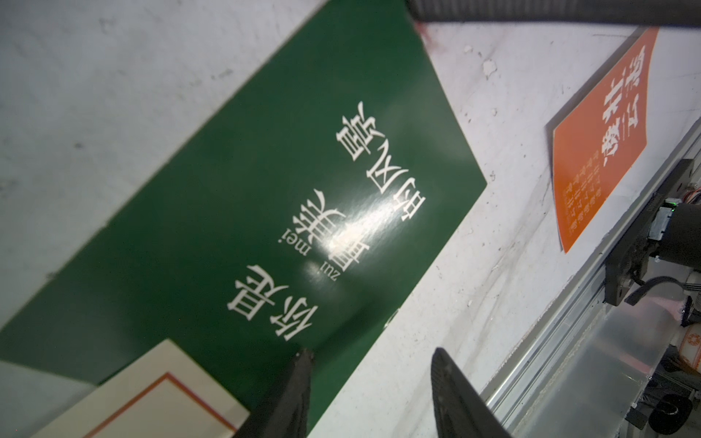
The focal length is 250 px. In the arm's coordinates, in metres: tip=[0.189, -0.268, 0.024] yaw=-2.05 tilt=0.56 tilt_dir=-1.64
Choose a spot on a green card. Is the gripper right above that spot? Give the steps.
Green card: pixel (266, 253)
Spot straight below the gripper: (348, 339)
Error right in the picture ~ -0.030 m
Error up in the picture ~ 0.042 m
Picture right, in the arm's axes = (cos(yaw), sin(yaw)) = (cos(-2.05), sin(-2.05)) = (-0.461, -0.887)
Picture up, in the arm's axes = (-sin(yaw), cos(yaw)) = (0.887, -0.461)
Move = error right * picture right + error up * picture up = -0.030 * (-0.461, -0.887) + 0.042 * (0.887, -0.461) = (0.051, 0.007) m
Goal = tip + move = (0.189, -0.268) + (0.051, 0.007) = (0.240, -0.261) m
Length of the move = sqrt(0.051**2 + 0.007**2) = 0.051 m
Lined up (within 0.02 m)? 0.051 >= 0.02, so no
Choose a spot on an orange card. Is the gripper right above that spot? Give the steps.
Orange card: pixel (600, 137)
Spot straight below the gripper: (348, 339)
Error right in the picture ~ 0.204 m
Error up in the picture ~ 0.081 m
Picture right, in the arm's axes = (cos(yaw), sin(yaw)) = (cos(-2.05), sin(-2.05)) = (-0.461, -0.887)
Picture up, in the arm's axes = (-sin(yaw), cos(yaw)) = (0.887, -0.461)
Move = error right * picture right + error up * picture up = 0.204 * (-0.461, -0.887) + 0.081 * (0.887, -0.461) = (-0.022, -0.218) m
Goal = tip + move = (0.189, -0.268) + (-0.022, -0.218) = (0.167, -0.486) m
Length of the move = sqrt((-0.022)**2 + (-0.218)**2) = 0.219 m
Lined up (within 0.02 m)? 0.219 >= 0.02, so no
